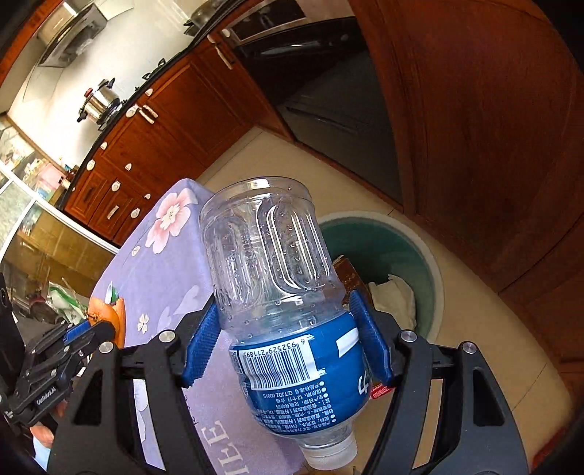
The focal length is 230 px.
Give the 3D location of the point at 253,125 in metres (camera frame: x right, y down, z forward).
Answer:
(-0.227, -0.699, 1.301)

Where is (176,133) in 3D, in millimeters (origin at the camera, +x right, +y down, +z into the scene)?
(-650, -580, 1081)

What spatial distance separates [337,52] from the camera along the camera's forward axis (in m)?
0.293

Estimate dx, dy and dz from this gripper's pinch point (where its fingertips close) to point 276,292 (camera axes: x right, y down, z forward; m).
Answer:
(-0.006, -0.014, -0.044)

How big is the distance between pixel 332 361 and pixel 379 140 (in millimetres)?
485

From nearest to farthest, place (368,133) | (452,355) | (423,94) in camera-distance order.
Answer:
(452,355) → (423,94) → (368,133)

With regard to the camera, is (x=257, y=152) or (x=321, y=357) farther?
(x=257, y=152)

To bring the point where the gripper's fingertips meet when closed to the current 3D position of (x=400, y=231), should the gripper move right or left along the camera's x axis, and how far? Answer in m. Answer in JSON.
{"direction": "right", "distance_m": 0.129}

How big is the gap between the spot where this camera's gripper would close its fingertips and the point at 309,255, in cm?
4.5

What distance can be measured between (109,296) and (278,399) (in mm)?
532

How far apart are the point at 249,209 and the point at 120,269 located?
1.805 ft

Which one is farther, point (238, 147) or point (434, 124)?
point (238, 147)

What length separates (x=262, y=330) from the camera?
0.080 metres

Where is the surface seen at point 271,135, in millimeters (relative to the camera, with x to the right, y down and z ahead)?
(-107, -600, 1261)

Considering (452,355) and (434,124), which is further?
(434,124)

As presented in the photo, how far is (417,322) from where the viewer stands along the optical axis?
299mm

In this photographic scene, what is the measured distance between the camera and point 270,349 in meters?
0.073

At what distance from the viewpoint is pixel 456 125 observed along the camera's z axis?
224mm

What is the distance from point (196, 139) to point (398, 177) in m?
1.148

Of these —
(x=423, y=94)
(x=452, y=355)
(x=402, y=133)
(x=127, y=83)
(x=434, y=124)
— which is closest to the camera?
(x=452, y=355)

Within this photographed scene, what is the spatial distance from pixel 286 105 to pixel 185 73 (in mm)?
716

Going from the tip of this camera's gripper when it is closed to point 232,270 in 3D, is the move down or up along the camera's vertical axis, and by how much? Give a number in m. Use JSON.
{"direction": "up", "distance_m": 0.021}

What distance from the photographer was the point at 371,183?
0.670m

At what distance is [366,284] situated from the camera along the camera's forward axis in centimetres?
38.0

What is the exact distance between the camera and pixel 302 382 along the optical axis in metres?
0.069

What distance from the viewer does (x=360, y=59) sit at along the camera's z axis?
0.269 meters
